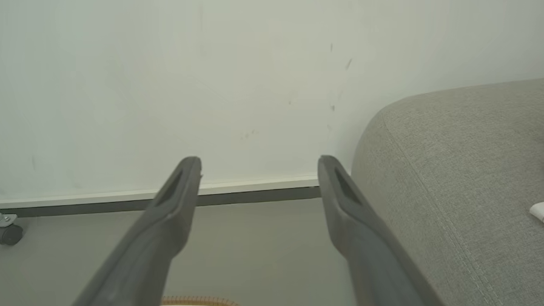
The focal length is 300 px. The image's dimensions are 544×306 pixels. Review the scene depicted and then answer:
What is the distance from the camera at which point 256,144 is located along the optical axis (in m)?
0.672

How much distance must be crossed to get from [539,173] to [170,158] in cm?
66.1

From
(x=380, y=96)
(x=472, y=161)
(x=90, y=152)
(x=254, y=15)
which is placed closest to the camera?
(x=472, y=161)

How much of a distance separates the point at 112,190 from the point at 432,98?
766 millimetres

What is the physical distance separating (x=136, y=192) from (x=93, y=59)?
0.348m

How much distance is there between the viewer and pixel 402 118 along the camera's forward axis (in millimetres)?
417

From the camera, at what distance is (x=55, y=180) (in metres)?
0.763

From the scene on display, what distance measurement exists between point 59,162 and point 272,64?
0.593 m

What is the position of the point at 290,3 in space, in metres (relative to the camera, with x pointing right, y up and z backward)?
(0.033, 0.260, -0.512)

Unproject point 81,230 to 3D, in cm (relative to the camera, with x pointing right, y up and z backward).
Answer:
(-51.3, -20.8, -77.6)

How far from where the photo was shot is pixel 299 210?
28.71 inches

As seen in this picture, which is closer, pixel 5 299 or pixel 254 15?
pixel 254 15

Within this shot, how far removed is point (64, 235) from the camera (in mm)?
769

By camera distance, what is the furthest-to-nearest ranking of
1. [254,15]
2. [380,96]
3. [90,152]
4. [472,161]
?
[90,152] → [380,96] → [254,15] → [472,161]

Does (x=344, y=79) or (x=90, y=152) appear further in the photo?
(x=90, y=152)

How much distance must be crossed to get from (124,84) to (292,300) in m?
0.549

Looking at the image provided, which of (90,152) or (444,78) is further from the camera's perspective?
(90,152)

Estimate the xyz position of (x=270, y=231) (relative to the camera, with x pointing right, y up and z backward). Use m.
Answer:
(-0.002, -0.184, -0.692)

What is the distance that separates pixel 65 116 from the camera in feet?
2.148

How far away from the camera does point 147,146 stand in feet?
2.262

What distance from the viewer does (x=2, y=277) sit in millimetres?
676

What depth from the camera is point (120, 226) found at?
0.758 m

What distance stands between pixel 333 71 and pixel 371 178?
0.816ft
